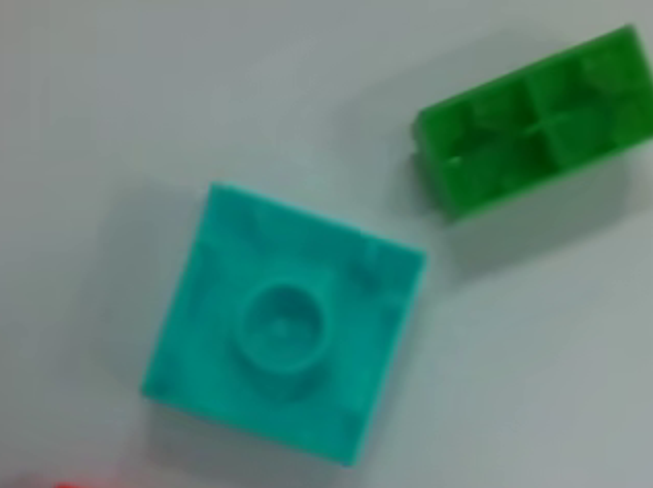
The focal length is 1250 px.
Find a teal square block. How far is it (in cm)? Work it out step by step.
Pixel: (291, 307)
Edges: (178, 288), (391, 361)
Apparent span = √((391 - 178)² + (361 - 288)²) = 225 px
Real span ≈ 3.2 cm
Distance = focal length × real span / apparent span = 1250 × 3.2 / 225 = 17.8 cm
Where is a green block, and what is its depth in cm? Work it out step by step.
Pixel: (579, 108)
Edges: (422, 172), (651, 78)
Apparent span = √((651 - 422)² + (172 - 78)²) = 248 px
Real span ≈ 3.3 cm
Distance = focal length × real span / apparent span = 1250 × 3.3 / 248 = 16.6 cm
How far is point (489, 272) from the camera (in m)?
0.185
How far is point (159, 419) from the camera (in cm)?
18.5
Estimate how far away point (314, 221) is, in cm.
17.4
